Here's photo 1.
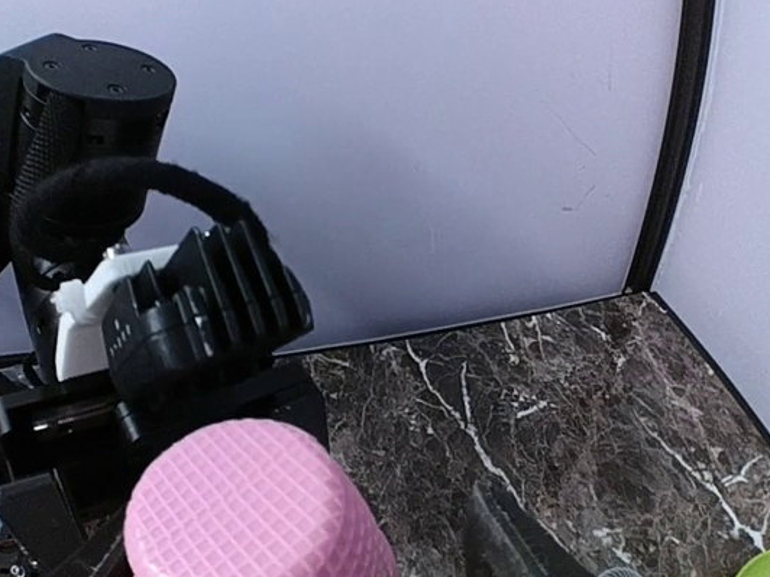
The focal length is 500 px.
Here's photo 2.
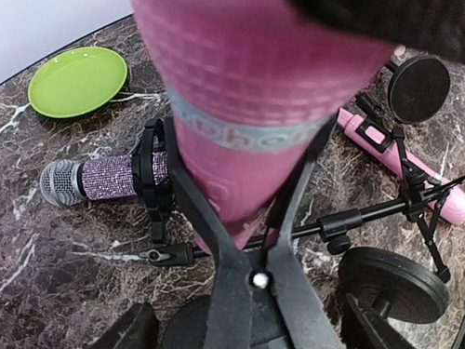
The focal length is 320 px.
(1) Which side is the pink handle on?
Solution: right
